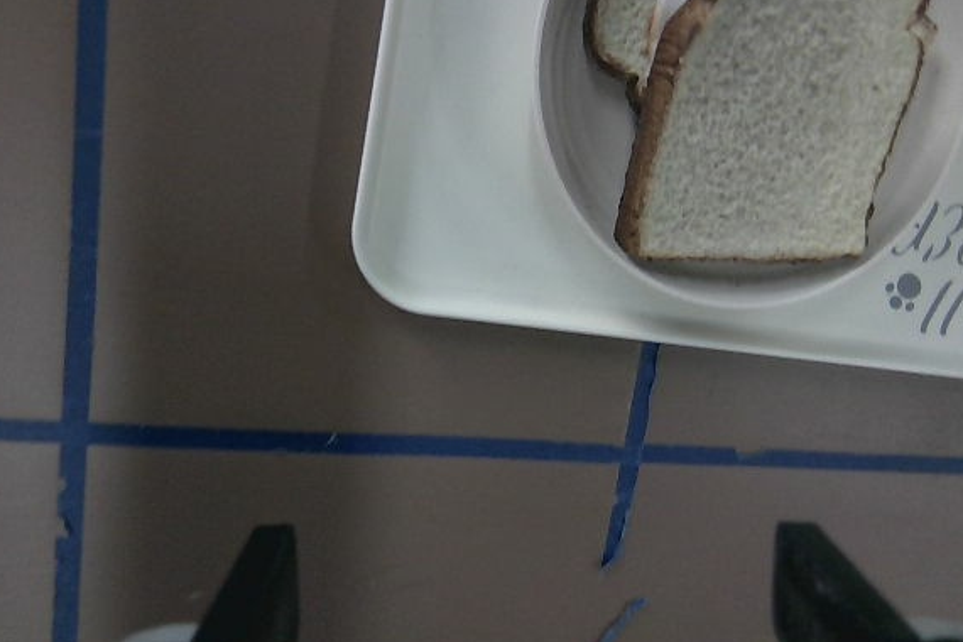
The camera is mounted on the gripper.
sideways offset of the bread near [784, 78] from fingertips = 10.7 centimetres to the right
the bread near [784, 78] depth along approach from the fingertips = 15.3 centimetres
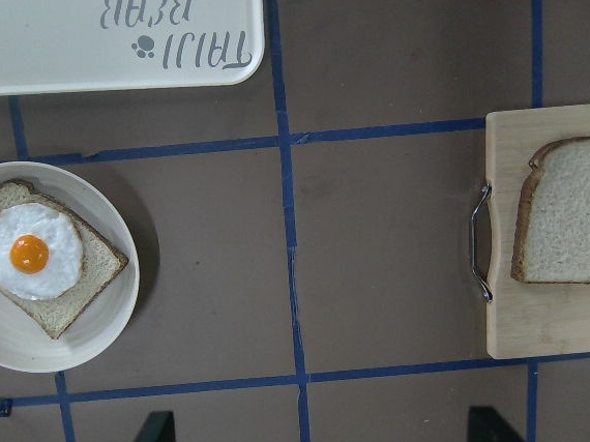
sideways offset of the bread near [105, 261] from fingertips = 17.9 centimetres to the left
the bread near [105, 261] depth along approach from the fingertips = 29.2 centimetres
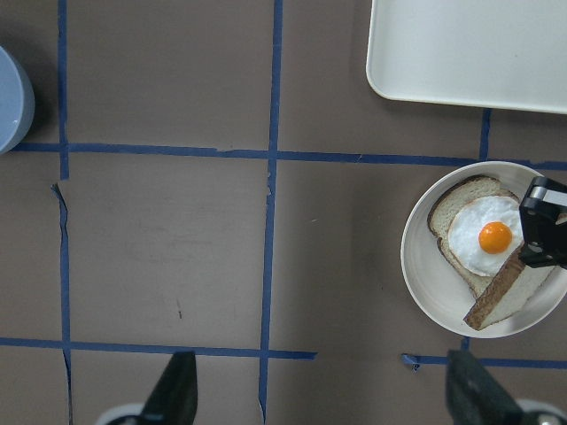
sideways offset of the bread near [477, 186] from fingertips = 19.7 centimetres to the right
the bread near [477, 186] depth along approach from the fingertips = 30.5 centimetres
